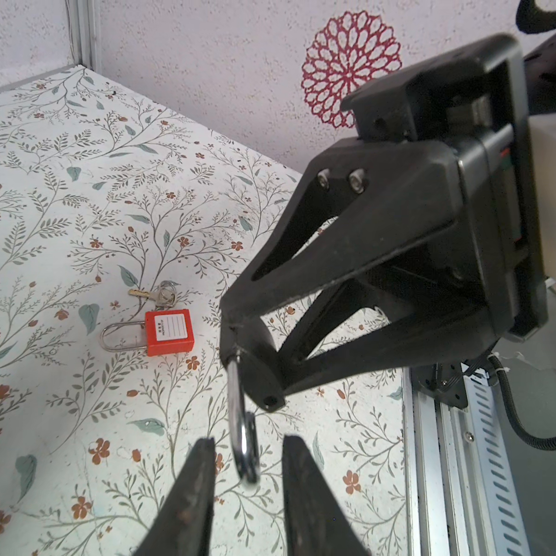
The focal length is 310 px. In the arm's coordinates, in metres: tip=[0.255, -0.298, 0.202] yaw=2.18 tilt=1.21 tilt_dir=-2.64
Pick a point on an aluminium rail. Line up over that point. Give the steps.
Aluminium rail: at (451, 458)
Going straight down, the gripper lands at: (245, 454)
Error right in the image ≈ 0.289 m
Error up in the image ≈ 0.059 m
Image right, in the arm's axes = (cos(yaw), sin(yaw)) = (cos(2.18), sin(2.18)) = (-0.572, 0.820)
Image up, in the arm's axes = (-sin(yaw), cos(yaw)) = (-0.820, -0.572)
Move = error right × image right + error up × image up = 0.289 × (-0.572, 0.820) + 0.059 × (-0.820, -0.572) = (-0.214, 0.203) m
Target = tip + move = (0.255, -0.298) + (-0.214, 0.203) = (0.041, -0.095) m
Length of the move = √((-0.214)² + 0.203²) = 0.295 m
Lined up already (within 0.02 m)? 0.295 ≥ 0.02, so no
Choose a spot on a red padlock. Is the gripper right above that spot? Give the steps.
Red padlock: at (169, 332)
Going straight down, the gripper lands at: (245, 454)
Error right in the image ≈ -0.030 m
Error up in the image ≈ 0.144 m
Image right, in the arm's axes = (cos(yaw), sin(yaw)) = (cos(2.18), sin(2.18)) = (-0.572, 0.820)
Image up, in the arm's axes = (-sin(yaw), cos(yaw)) = (-0.820, -0.572)
Move = error right × image right + error up × image up = -0.030 × (-0.572, 0.820) + 0.144 × (-0.820, -0.572) = (-0.101, -0.107) m
Target = tip + move = (0.255, -0.298) + (-0.101, -0.107) = (0.154, -0.405) m
Length of the move = √((-0.101)² + (-0.107)²) = 0.147 m
Lined up (within 0.02 m)? 0.147 ≥ 0.02, so no
